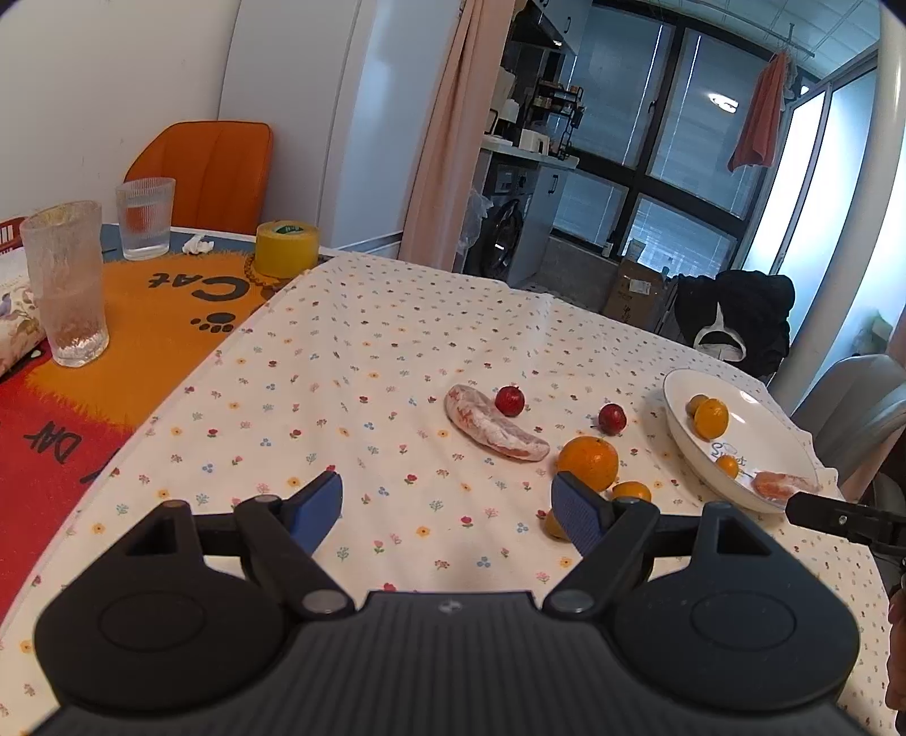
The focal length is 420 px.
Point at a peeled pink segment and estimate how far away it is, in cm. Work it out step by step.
Position in the image: (473, 412)
Endpoints: (446, 393), (538, 460)
Span in the image = sqrt((538 - 446)**2 + (460 - 393)**2) = 114 px
True span ~ 8.5 cm
Depth = focal length * true span / span in the image = 420 * 8.5 / 114 = 31.3 cm
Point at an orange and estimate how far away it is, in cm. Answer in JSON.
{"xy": [589, 458], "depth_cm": 27.1}
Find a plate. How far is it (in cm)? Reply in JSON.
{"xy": [756, 438], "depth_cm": 38.5}
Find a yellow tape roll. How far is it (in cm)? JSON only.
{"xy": [284, 244], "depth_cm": 44.2}
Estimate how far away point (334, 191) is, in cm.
89.9
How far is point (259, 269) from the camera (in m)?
0.459
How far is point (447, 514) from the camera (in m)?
0.243
